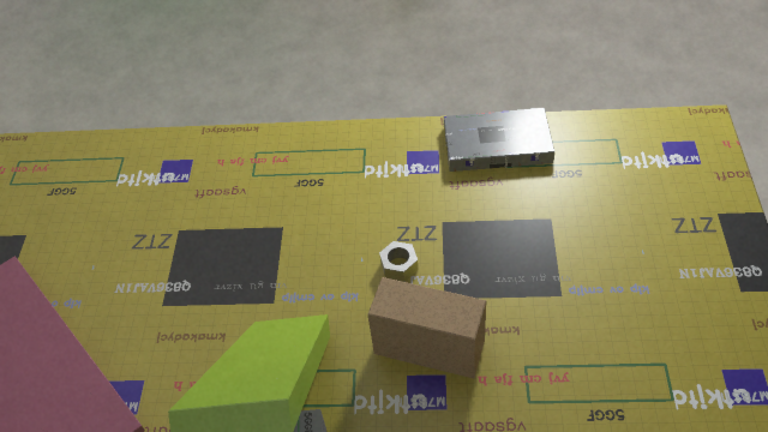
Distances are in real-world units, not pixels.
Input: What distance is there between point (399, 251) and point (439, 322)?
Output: 106 millimeters
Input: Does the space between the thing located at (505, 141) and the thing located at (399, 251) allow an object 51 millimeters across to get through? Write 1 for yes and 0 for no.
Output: 1
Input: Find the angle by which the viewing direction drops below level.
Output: 51 deg
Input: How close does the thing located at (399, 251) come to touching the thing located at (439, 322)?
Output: 34 millimeters
